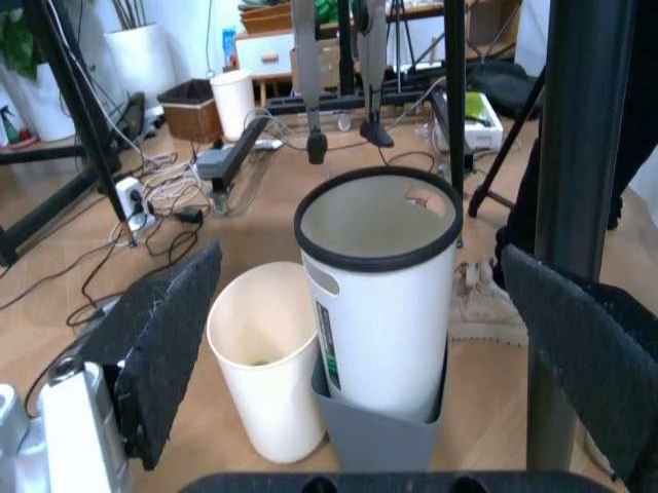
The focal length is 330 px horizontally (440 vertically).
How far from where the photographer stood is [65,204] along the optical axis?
1.61 meters

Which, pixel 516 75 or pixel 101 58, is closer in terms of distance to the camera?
pixel 516 75

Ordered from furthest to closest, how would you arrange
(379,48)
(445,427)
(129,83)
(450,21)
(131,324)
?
(129,83) > (379,48) > (450,21) > (445,427) > (131,324)

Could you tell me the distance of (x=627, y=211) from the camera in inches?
43.29

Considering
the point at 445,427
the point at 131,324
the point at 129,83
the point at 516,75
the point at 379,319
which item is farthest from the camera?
the point at 129,83

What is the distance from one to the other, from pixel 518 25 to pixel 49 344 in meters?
2.49

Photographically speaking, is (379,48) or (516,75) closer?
(379,48)

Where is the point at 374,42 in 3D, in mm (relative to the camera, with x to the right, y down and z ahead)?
(164, -530, 1150)

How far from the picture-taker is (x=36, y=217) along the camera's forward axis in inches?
58.53

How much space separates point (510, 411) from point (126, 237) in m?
1.43

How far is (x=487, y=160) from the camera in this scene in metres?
1.48

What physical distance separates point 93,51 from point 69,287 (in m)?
2.13

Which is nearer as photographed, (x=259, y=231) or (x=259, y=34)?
(x=259, y=231)

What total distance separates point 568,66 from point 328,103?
5.686 feet

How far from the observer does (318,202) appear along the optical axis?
52.1 cm

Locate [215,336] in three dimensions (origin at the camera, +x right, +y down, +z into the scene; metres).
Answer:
(-0.208, 0.124, 0.620)

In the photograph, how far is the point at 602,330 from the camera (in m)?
0.09

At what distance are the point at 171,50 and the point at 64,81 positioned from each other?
5.020 feet

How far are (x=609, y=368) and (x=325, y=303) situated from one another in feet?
1.17

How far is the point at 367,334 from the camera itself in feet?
1.36

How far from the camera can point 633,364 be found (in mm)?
78

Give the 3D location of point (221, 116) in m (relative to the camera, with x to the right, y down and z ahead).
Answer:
(-0.622, -0.578, 1.959)

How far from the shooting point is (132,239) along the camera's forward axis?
4.347 ft
